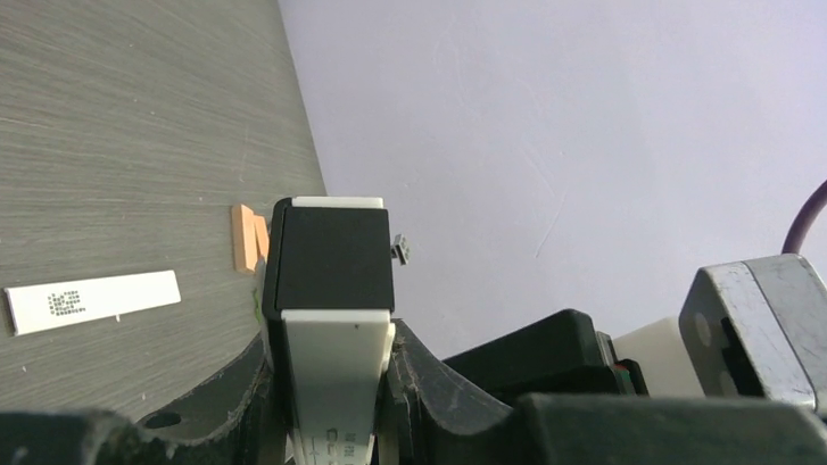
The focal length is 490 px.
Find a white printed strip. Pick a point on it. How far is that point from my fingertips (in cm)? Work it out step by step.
Where the fingertips would meet: pixel (338, 326), depth ≈ 14.9 cm
White printed strip: pixel (56, 304), depth ≈ 31.1 cm
Forward = object depth - fingertip depth = 31.1 - 14.9 = 16.2 cm
Right of the fingertips ≈ -18.4 cm
Down from the fingertips ≈ 0.6 cm
Straight-line distance = sqrt(forward^2 + right^2 + down^2) = sqrt(16.2^2 + (-18.4)^2 + 0.6^2) = 24.5 cm
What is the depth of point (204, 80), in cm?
56.2
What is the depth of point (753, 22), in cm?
68.3
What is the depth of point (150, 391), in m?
0.374
